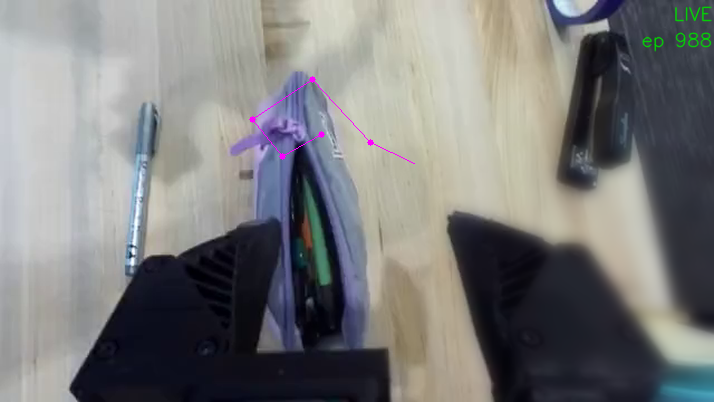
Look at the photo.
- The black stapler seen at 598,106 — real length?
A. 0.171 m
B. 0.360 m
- A
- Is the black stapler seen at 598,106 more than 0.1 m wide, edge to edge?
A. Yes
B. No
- B
